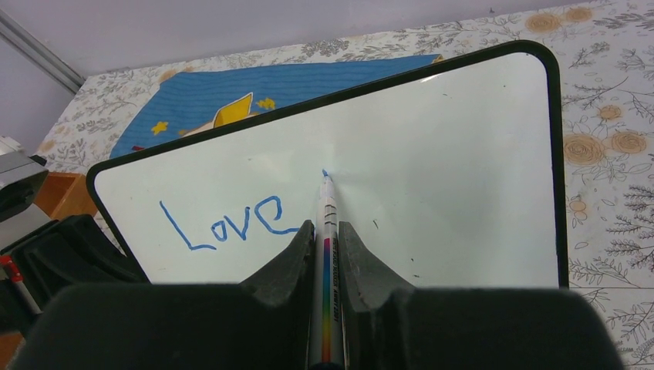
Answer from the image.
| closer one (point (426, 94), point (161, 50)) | Point (426, 94). |
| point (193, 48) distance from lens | 61.3 cm. |
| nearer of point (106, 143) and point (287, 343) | Point (287, 343). |
